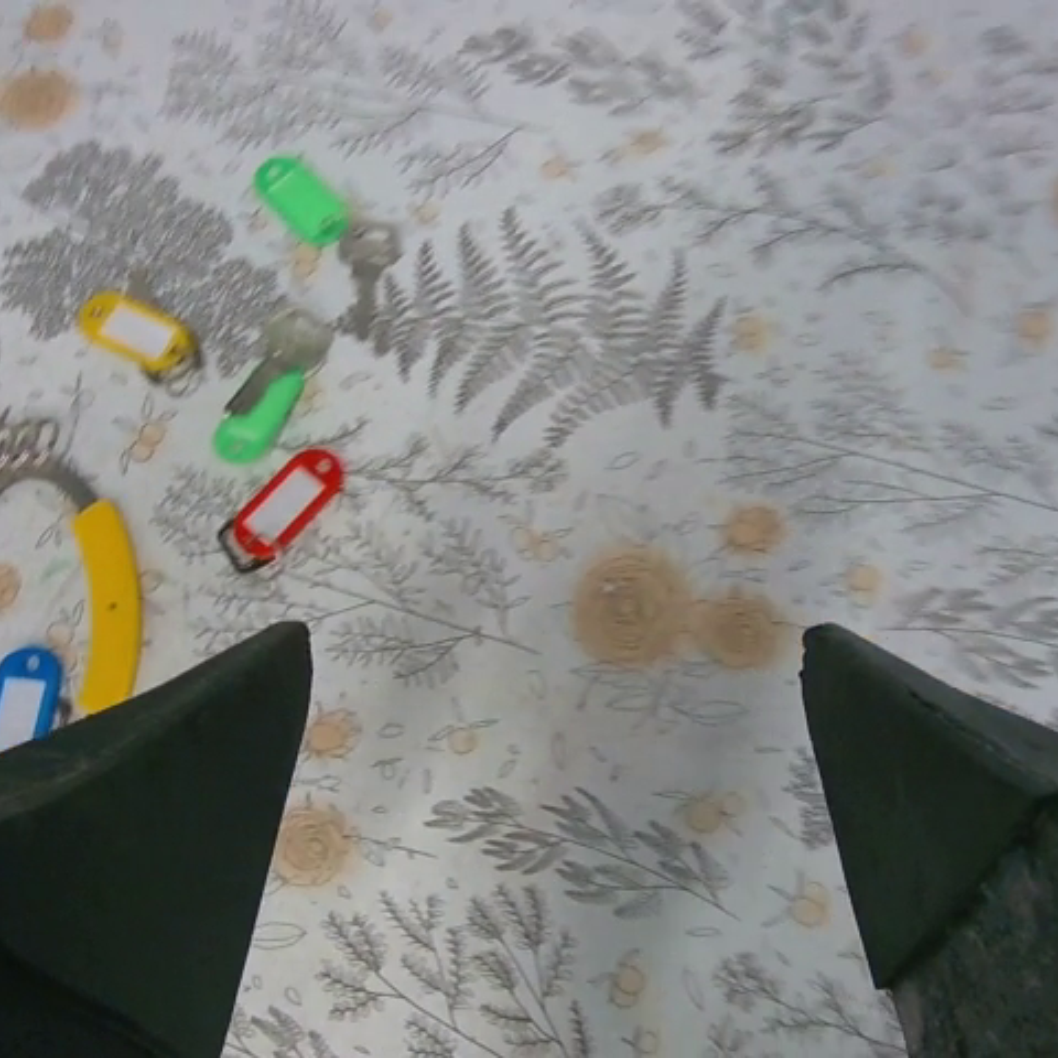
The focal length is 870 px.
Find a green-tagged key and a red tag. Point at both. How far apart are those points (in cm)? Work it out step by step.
Green-tagged key: pixel (294, 192), depth ≈ 35.2 cm
Red tag: pixel (309, 483), depth ≈ 32.4 cm
Difference in the image plane ≈ 12.2 cm
Depth difference = 35.2 − 32.4 = 2.8 cm
Distance = √(difference in the image plane² + depth difference²) = √(12.2² + 2.8²) = 12.5 cm
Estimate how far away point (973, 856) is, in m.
0.089
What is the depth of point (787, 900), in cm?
29.6
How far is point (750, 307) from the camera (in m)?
0.346
